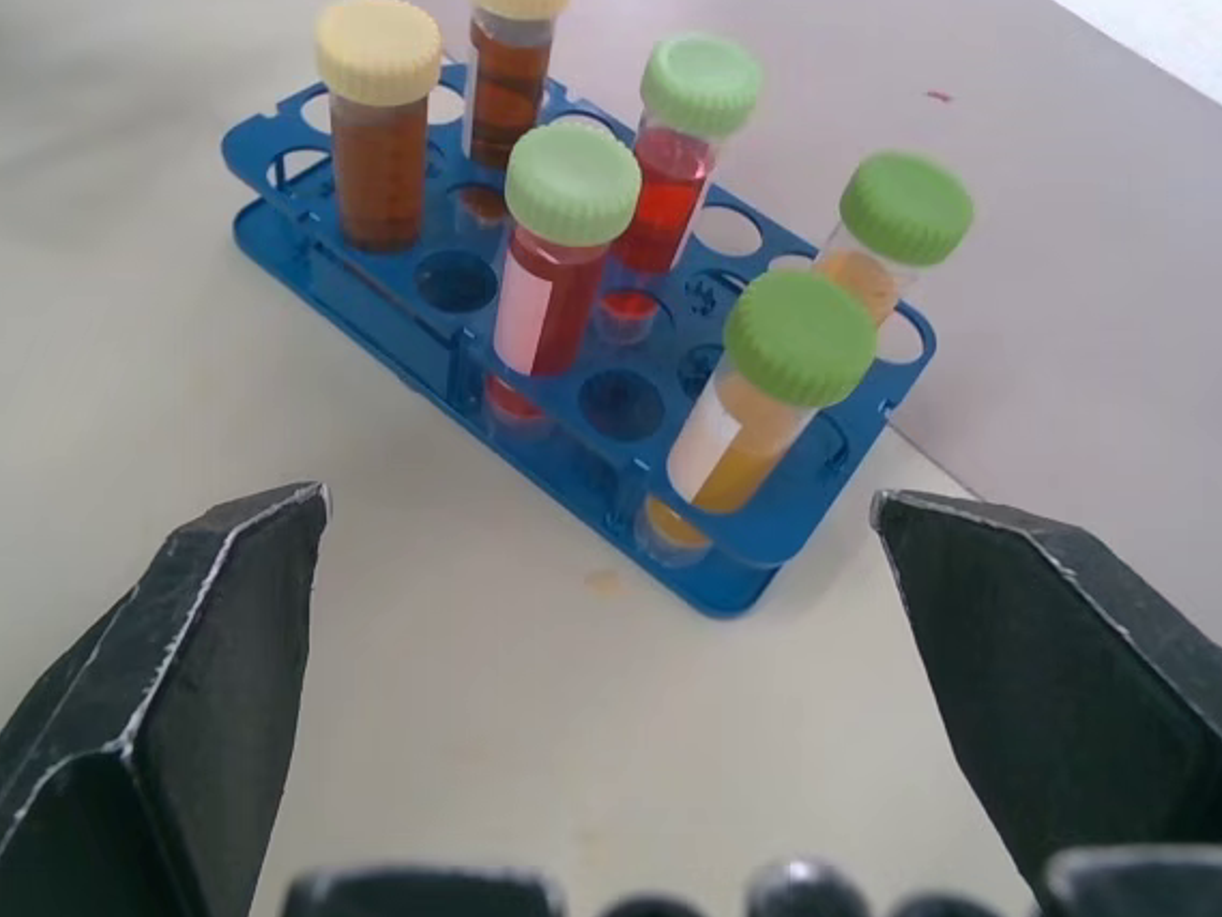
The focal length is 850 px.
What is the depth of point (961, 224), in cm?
22.6
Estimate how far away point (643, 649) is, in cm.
27.0
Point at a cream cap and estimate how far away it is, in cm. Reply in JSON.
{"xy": [374, 41], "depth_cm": 22.5}
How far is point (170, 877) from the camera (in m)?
0.061
